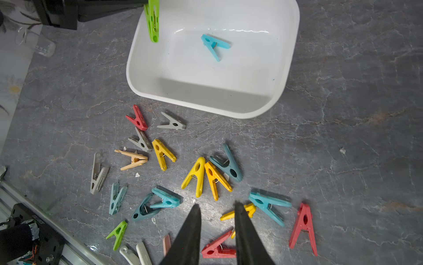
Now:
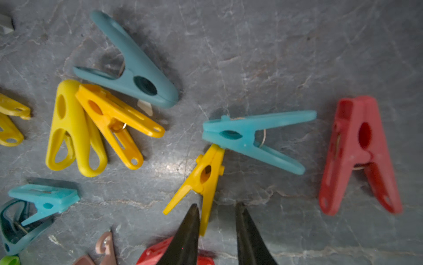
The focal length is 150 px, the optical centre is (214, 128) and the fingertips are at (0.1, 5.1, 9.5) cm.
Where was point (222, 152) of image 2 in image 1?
[253, 206]
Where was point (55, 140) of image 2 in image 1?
[189, 177]
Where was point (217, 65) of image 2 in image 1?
[259, 173]
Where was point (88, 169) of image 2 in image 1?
[198, 193]
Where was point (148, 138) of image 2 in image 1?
[224, 189]
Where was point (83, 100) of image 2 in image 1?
[206, 167]
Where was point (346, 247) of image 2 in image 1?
out of view
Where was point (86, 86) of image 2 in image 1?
[209, 162]
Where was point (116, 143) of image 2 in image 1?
[213, 187]
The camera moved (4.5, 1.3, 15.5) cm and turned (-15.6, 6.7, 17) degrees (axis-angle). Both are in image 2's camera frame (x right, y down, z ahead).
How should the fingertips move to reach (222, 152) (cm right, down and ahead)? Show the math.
In image 1: (253, 206)
Lens distortion: small, but non-square pixels can throw off triangulation
Depth ≈ 8.3 cm
Right of the camera = (x - centre x) × depth / focal length = (222 - 214) × 8.3 / 150 = 0.4 cm
Down from the camera = (y - centre y) × depth / focal length = (152 - 128) × 8.3 / 150 = 1.3 cm
From the fingertips = (right, down, depth) - fingertips = (0.4, 1.3, 8.3) - (0.1, 5.1, 9.5) = (0.3, -3.8, -1.2) cm
Between the fingers? no
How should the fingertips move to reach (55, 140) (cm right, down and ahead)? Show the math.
In image 1: (189, 177)
Lens distortion: small
With the camera's turn undone = (189, 177) rotated by (15.6, -6.7, -17) degrees = (182, 143)
Disparity in x = 182 - 55 = 127 px
Pixels from centre = 182 - 214 = -32 px
Depth = (focal length × move right - pixels from centre × move ahead) / disparity = (150 × 4.5 - (-32) × 15.5) / 127 = (675 - (-496)) / 127 = 1171 / 127 = 9.2 cm
Right of the camera = (x - centre x) × depth / focal length = (55 - 214) × 9.2 / 150 = -9.8 cm
Down from the camera = (y - centre y) × depth / focal length = (140 - 128) × 9.2 / 150 = 0.7 cm
From the fingertips = (right, down, depth) - fingertips = (-9.8, 0.7, 9.2) - (0.1, 5.1, 9.5) = (-9.9, -4.4, -0.3) cm
Between the fingers? no
